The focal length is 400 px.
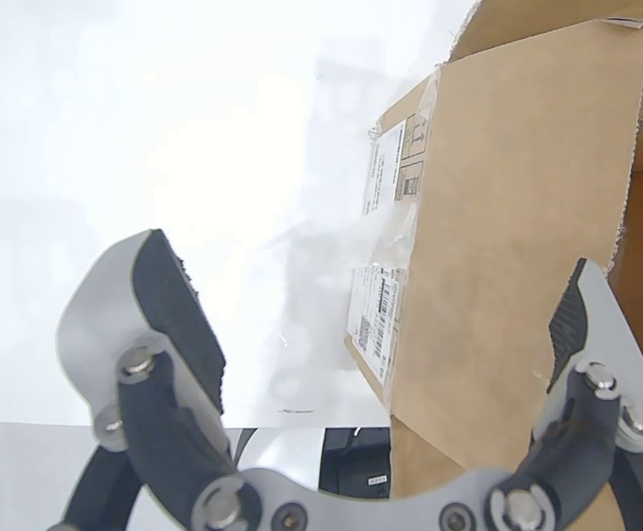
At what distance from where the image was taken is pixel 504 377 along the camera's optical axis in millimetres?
166

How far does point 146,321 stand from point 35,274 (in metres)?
0.35

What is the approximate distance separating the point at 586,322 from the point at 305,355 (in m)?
0.34

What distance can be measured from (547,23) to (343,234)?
0.835 feet

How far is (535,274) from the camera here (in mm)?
160

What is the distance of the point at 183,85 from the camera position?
0.37m

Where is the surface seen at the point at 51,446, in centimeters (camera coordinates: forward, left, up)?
(99.7, 63.0, -42.1)

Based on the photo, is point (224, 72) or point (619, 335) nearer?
point (619, 335)

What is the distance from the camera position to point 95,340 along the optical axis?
93mm

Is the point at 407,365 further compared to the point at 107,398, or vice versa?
the point at 407,365

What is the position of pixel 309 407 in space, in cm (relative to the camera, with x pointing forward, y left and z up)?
(42.7, 1.1, -14.9)

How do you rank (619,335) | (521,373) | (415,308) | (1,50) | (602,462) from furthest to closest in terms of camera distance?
(1,50)
(415,308)
(521,373)
(619,335)
(602,462)

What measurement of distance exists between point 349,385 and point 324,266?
13.2cm

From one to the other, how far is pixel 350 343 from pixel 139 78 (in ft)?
1.01

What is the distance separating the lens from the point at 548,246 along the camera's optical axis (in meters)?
0.16

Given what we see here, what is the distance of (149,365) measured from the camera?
0.09m

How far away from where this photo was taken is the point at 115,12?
351mm

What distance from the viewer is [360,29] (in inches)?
14.94

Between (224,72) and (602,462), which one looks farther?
(224,72)

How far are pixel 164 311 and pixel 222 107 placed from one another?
1.051ft

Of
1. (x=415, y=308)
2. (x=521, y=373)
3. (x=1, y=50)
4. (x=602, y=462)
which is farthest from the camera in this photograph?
(x=1, y=50)

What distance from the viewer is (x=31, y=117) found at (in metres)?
0.35

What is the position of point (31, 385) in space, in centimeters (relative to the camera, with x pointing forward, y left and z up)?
(38.7, 26.1, -10.8)
